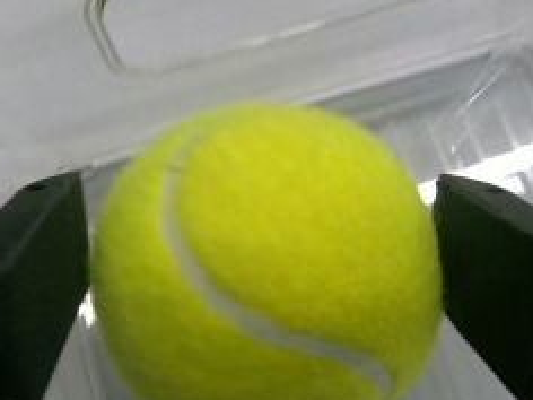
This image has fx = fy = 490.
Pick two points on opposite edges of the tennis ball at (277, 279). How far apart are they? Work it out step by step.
True size ≈ 6.4 cm
Edges: (93, 279), (439, 279)
Size in pixels = 439 - 93 = 346 px
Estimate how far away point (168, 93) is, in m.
0.147
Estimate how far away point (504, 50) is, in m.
0.143
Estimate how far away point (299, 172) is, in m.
0.084
